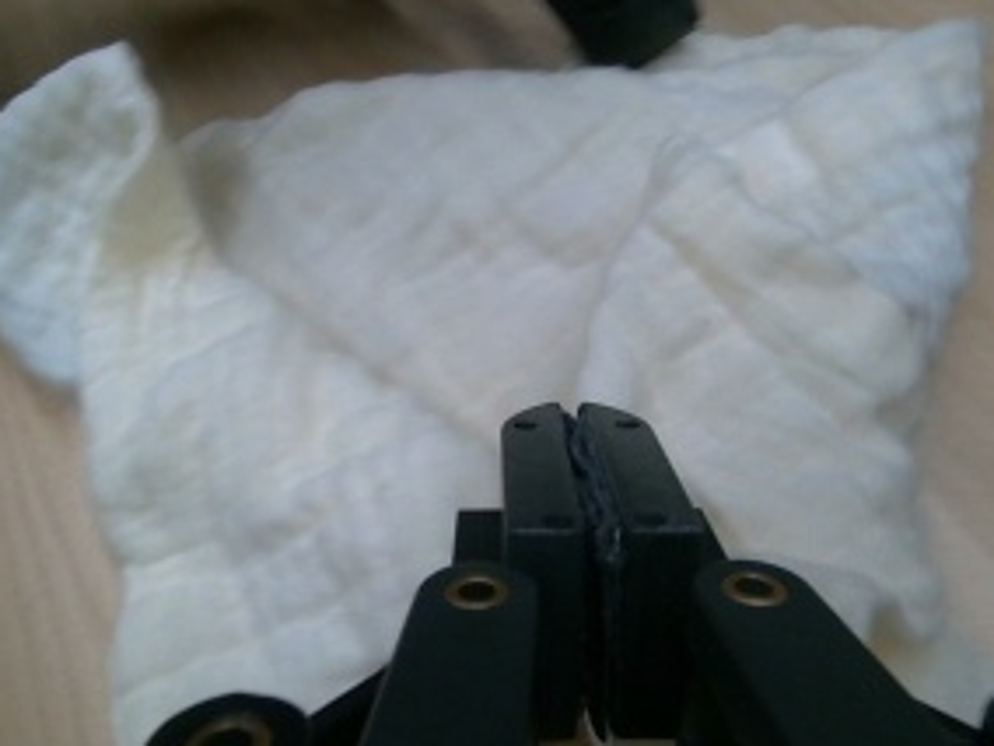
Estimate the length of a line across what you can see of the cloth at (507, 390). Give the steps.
Real size ≈ 14.5 cm
Opposite edges: (83, 403), (923, 379)
Size in the image = √((923 − 83)² + (403 − 379)²) = 840 px
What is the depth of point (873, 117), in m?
0.136
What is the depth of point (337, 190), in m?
0.177
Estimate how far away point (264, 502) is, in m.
0.113
